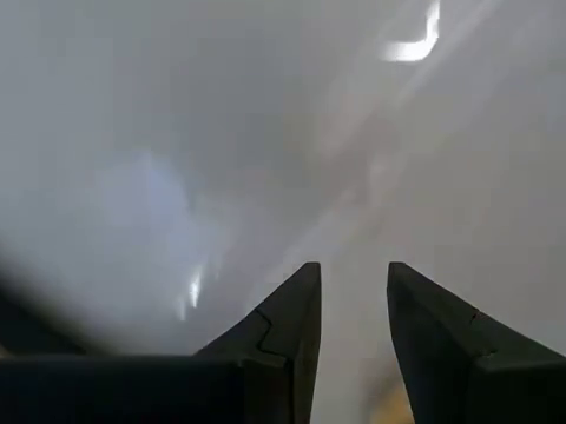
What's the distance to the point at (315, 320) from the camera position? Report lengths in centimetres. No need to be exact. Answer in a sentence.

The distance from the camera to the point at (315, 320) is 8 centimeters.

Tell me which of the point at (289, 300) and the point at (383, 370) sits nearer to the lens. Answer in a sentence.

Measured from the camera, the closer of the point at (289, 300) and the point at (383, 370) is the point at (289, 300).

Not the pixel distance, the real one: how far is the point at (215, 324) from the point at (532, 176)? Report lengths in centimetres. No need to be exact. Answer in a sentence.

The actual distance between the point at (215, 324) and the point at (532, 176) is close to 21 centimeters.

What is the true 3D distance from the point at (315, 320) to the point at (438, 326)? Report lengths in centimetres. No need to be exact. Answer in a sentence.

The straight-line distance between the point at (315, 320) and the point at (438, 326) is 3 centimeters.

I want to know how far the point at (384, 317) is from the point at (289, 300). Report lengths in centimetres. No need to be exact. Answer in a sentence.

The direct distance between the point at (384, 317) and the point at (289, 300) works out to 17 centimeters.

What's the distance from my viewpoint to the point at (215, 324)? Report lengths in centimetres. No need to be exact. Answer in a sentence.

The distance from the camera to the point at (215, 324) is 23 centimeters.

